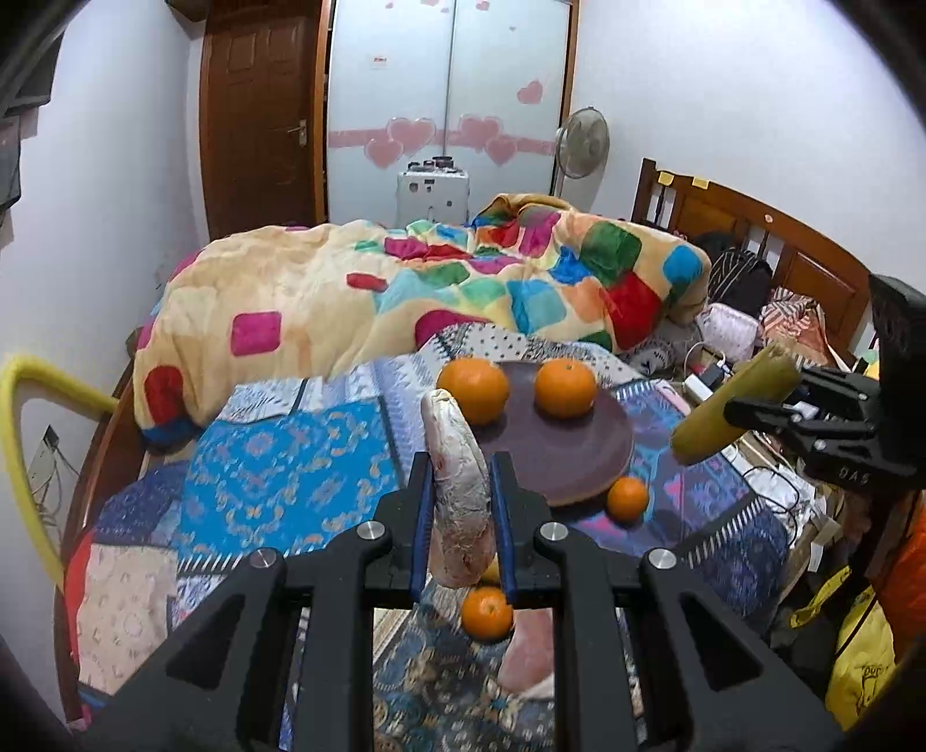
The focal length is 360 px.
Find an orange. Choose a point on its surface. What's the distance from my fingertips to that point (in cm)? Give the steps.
Where the fingertips would meet: at (463, 465), depth ≈ 13.1 cm
Orange: at (477, 382), depth ≈ 30.9 cm
Forward = object depth - fingertip depth = 30.9 - 13.1 = 17.8 cm
Right of the fingertips ≈ 1.2 cm
Down from the fingertips ≈ -2.6 cm
Total distance = √(forward² + right² + down²) = √(17.8² + 1.2² + (-2.6)²) = 18.0 cm
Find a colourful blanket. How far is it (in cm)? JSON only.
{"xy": [326, 298], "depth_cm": 56.9}
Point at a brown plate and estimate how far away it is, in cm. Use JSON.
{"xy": [567, 460], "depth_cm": 30.1}
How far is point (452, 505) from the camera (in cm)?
10.4
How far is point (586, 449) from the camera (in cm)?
31.3
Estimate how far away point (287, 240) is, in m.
0.80
